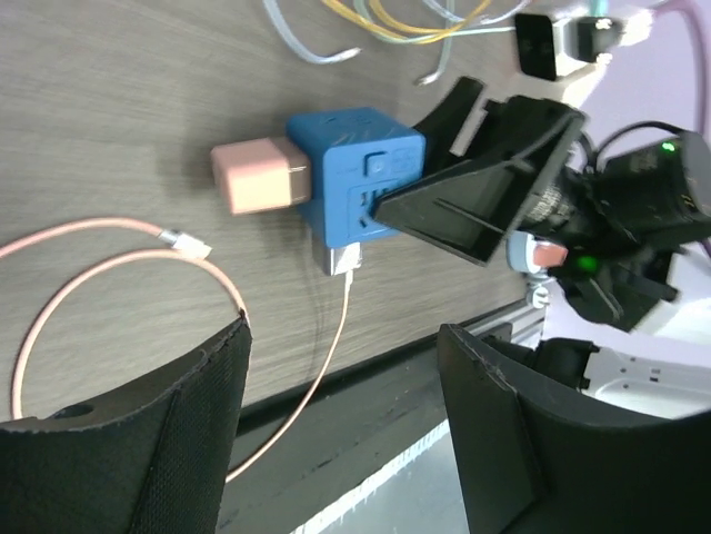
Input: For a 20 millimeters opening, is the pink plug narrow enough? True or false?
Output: False
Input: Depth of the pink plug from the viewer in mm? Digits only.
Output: 211
